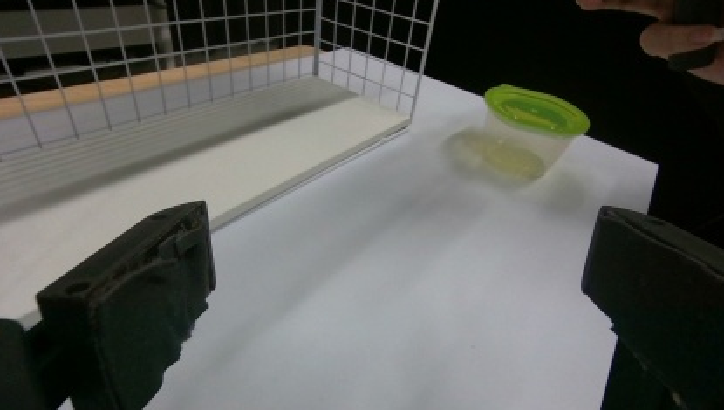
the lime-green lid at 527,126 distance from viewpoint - 34.5 centimetres
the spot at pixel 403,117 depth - 43.3 centimetres
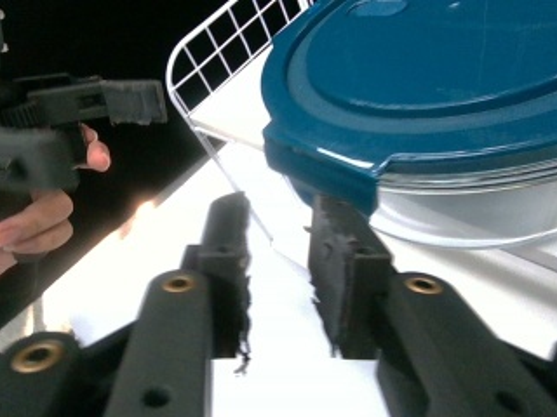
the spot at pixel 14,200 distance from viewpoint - 21.9 centimetres
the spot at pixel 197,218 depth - 53.2 centimetres
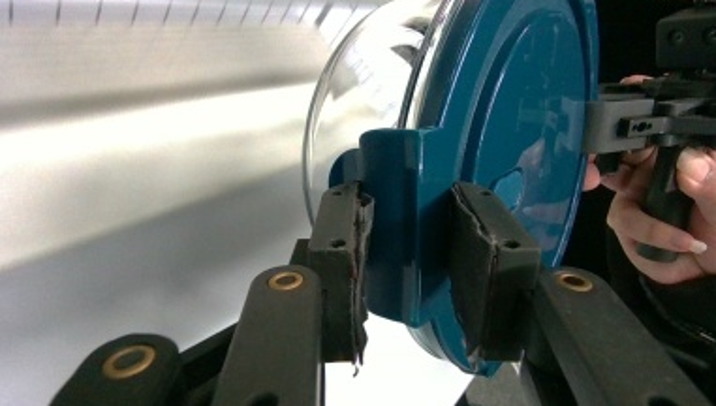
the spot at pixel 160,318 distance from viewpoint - 25.5 centimetres
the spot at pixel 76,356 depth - 22.4 centimetres
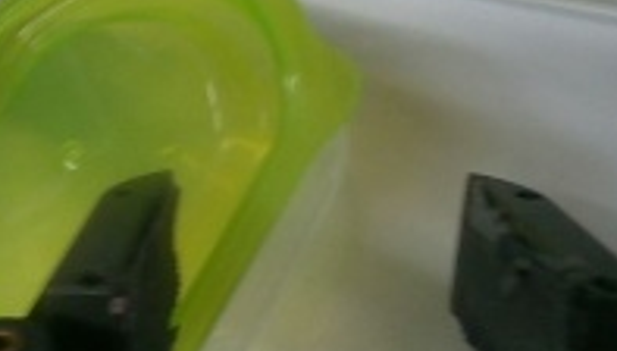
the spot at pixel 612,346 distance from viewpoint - 7.5 centimetres
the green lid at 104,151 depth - 12.6 centimetres
